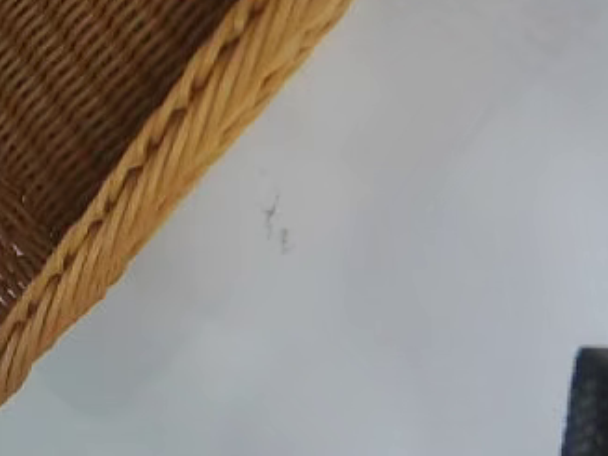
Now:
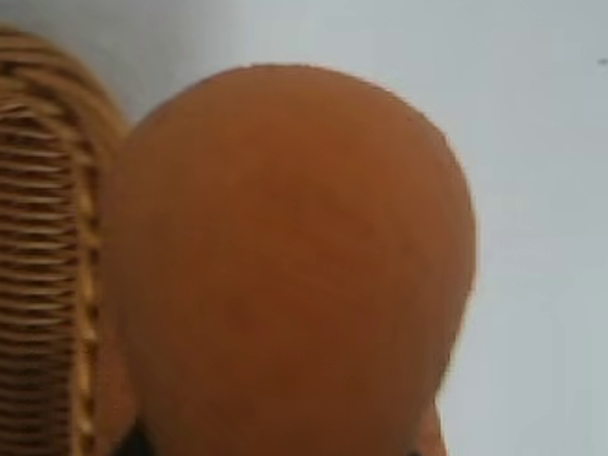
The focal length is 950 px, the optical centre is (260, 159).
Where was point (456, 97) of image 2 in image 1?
out of view
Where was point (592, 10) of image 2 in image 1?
out of view
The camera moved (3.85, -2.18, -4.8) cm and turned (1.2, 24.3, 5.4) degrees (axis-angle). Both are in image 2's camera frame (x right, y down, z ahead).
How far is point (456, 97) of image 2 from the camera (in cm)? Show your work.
Same point in image 1: out of view, so can't triangulate
Estimated depth ~ 28.5 cm
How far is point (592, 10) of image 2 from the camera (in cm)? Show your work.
Same point in image 1: out of view, so can't triangulate
Estimated depth ~ 27.5 cm
